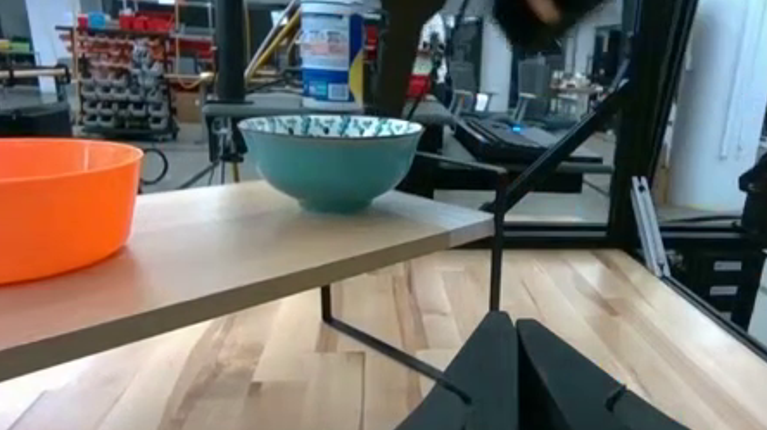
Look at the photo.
In the pointing direction, the distance still to close between the jaws and the orange bowl near (21,201) is 13.3 centimetres.
Taken left-right from the claw, the orange bowl near (21,201) is located 20.3 centimetres to the left.
